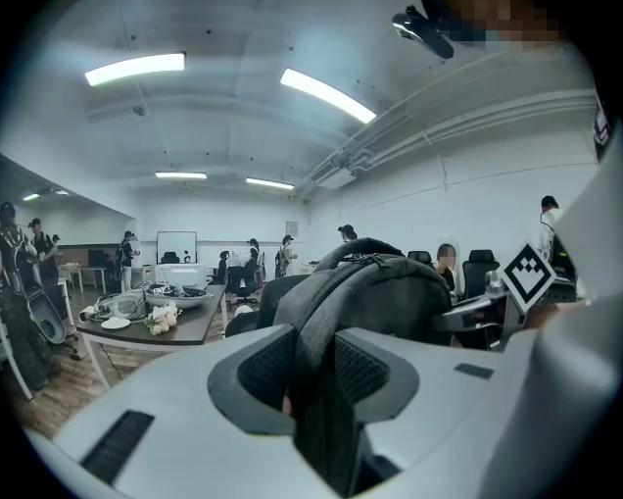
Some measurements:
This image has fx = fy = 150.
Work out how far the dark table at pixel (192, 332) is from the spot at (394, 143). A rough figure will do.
Looks like 362 cm.
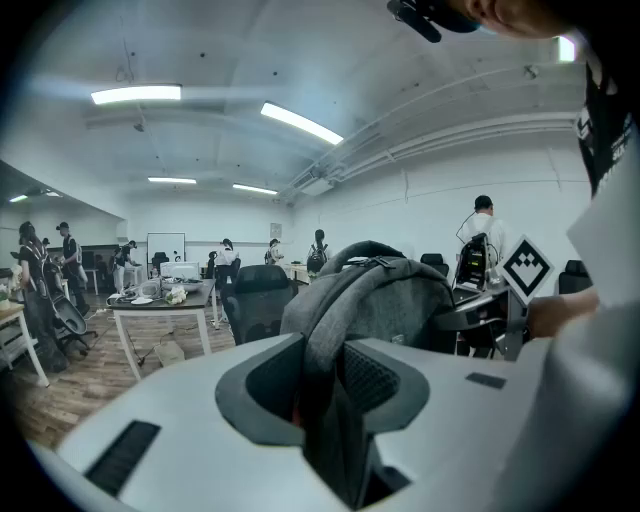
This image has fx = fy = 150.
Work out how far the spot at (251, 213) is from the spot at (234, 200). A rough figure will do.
Looks like 77 cm.
